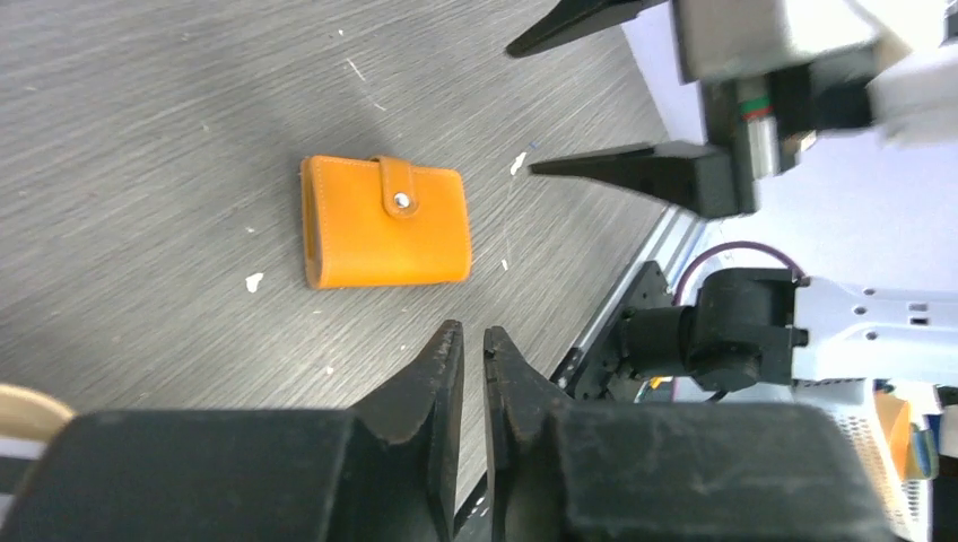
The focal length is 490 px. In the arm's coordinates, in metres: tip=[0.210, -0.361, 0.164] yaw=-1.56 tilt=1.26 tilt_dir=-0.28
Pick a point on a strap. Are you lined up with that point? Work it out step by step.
Strap: pixel (400, 203)
Spot straight below the gripper: (287, 364)
Gap right in the picture ≈ 0.044 m
Gap up in the picture ≈ 0.093 m
Picture right, in the arm's axes = (cos(yaw), sin(yaw)) = (cos(-1.56), sin(-1.56)) = (0.011, -1.000)
Picture up, in the arm's axes = (-sin(yaw), cos(yaw)) = (1.000, 0.011)
Move = gap right · picture right + gap up · picture up = 0.044 · (0.011, -1.000) + 0.093 · (1.000, 0.011) = (0.093, -0.043) m
New position = tip + move = (0.210, -0.361) + (0.093, -0.043) = (0.303, -0.404) m
Distance to move = √(0.093² + (-0.043)²) = 0.102 m
Lined up (within 0.02 m)? 0.102 ≥ 0.02, so no
